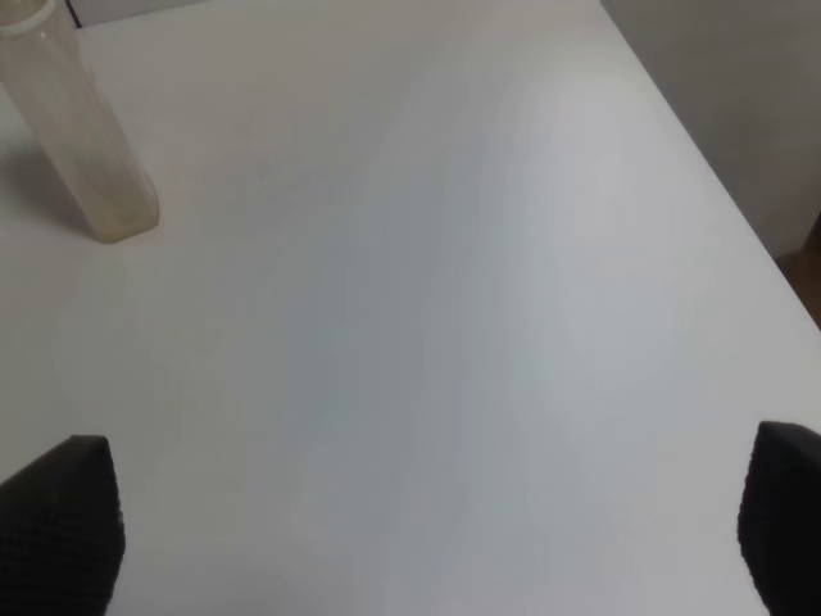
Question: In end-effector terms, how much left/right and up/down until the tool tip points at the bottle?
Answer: Left by 188 millimetres and up by 26 millimetres

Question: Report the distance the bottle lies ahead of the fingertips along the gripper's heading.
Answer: 322 millimetres

